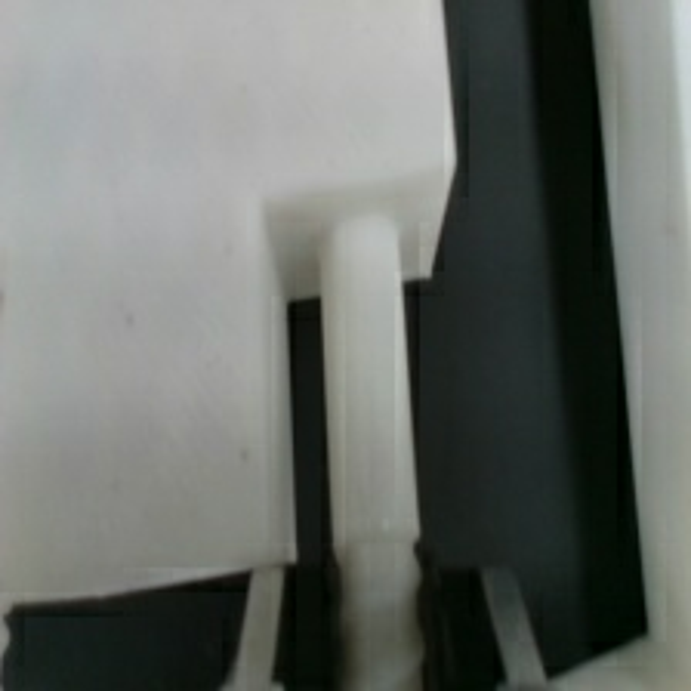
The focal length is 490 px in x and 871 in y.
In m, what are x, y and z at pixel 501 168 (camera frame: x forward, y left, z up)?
(0.138, -0.043, 0.027)

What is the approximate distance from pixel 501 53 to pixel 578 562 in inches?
3.38

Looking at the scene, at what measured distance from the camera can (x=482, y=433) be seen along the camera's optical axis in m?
0.141

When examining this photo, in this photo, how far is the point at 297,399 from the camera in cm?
14.0

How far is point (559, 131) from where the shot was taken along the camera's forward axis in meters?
0.138

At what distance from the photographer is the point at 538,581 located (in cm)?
14.4

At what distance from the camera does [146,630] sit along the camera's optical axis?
0.140 m

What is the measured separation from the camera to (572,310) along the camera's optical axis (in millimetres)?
141

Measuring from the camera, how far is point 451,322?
0.456ft

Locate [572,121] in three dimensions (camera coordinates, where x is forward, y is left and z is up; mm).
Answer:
(138, -63, 35)

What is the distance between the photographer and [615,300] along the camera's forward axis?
141 millimetres

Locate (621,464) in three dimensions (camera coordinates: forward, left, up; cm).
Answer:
(14.4, -8.0, -2.1)

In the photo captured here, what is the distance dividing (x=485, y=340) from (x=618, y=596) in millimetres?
59

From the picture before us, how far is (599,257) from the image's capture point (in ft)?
0.461

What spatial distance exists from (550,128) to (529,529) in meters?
0.065

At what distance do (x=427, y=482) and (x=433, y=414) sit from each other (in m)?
0.011

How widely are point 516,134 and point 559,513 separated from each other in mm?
63
